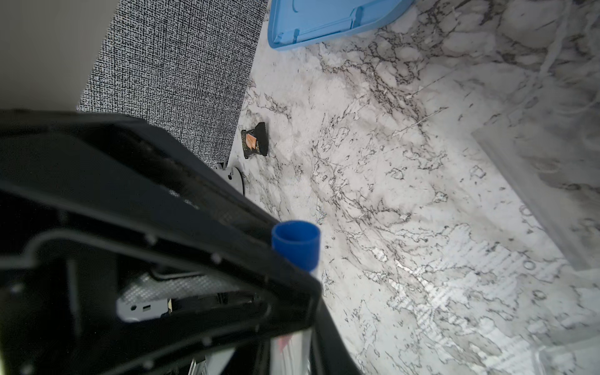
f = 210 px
The range from the camera to the point at (x=463, y=135) is 15 cm.
The distance from the camera to the point at (x=406, y=204) comes out to 19 cm.
Of the point at (x=387, y=293) and the point at (x=467, y=322), the more remote from the camera is the point at (x=387, y=293).
The distance separating the point at (x=406, y=204) and the point at (x=337, y=205) is roughly 8 cm.
From where the picture was taken, the point at (x=401, y=263) is about 19 cm away.
The estimated depth of the point at (x=337, y=205) from the camera is 25 cm.
